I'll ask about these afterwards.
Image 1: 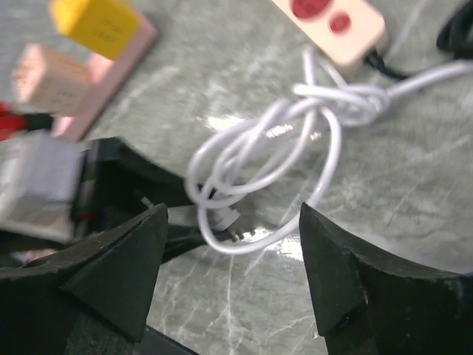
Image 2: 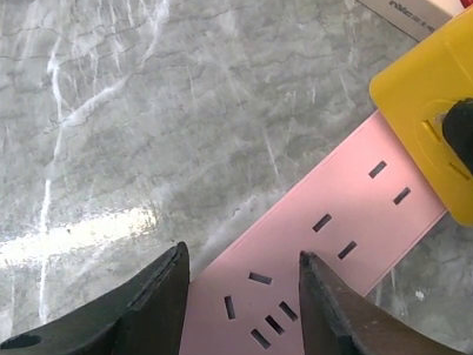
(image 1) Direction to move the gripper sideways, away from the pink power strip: right.
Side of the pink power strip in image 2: right.
